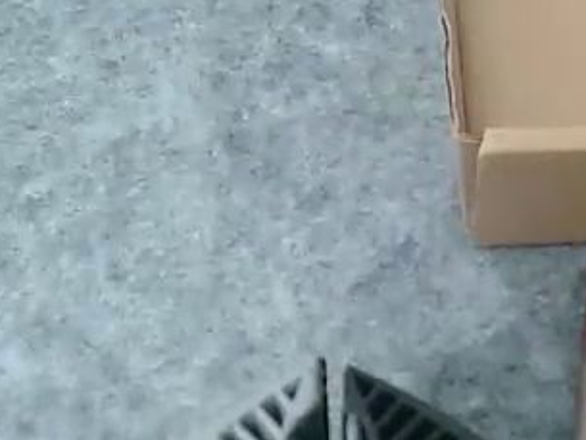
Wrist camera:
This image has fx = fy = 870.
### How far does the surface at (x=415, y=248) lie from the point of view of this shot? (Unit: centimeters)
19.9cm

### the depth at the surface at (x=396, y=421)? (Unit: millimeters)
115mm

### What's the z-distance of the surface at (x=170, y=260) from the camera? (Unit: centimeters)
20.5cm

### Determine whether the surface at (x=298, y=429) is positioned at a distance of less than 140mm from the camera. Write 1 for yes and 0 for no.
1

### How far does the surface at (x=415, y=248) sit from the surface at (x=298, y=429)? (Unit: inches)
3.7in

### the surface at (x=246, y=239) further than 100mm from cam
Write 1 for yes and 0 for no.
1

